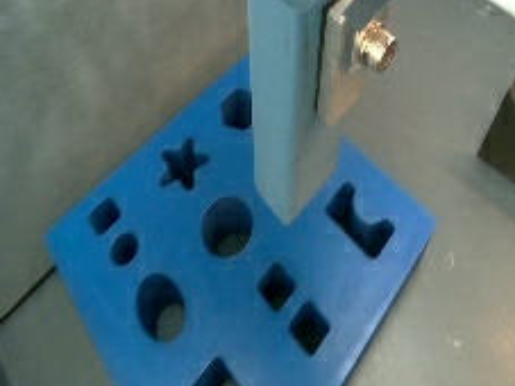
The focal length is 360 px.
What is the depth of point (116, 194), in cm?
30.8
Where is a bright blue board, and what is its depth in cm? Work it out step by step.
Location: (286, 316)
Opposite edges: (124, 163), (342, 382)
Size in pixels = sqrt((342 - 124)^2 + (382 - 163)^2) = 309 px
True size: about 22.9 cm
Distance = focal length * true size / size in pixels = 360 * 22.9 / 309 = 26.7 cm
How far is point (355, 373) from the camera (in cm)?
27.9
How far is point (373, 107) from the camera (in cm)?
41.2
